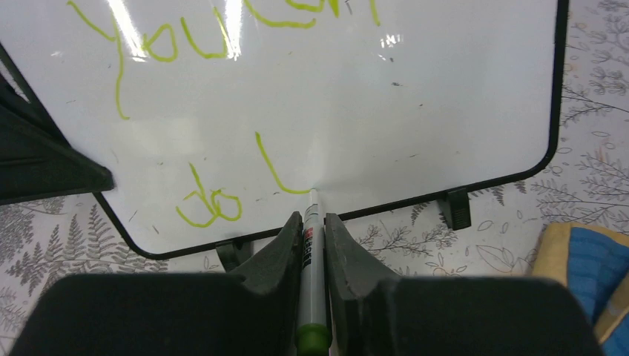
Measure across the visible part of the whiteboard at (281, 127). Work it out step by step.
Actual size ≈ 30.0 cm
Edge pixels: (58, 127), (549, 127)
Apparent size = 549 - 58 = 491 px
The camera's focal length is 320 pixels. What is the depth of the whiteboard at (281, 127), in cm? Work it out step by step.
Depth = focal length × actual size / apparent size = 320 × 30.0 / 491 = 19.6 cm
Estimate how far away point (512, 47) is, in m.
0.172
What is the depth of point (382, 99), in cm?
18.6
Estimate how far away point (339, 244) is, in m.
0.104
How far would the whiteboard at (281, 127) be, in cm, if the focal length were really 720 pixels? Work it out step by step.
Depth = focal length × actual size / apparent size = 720 × 30.0 / 491 = 44.0 cm
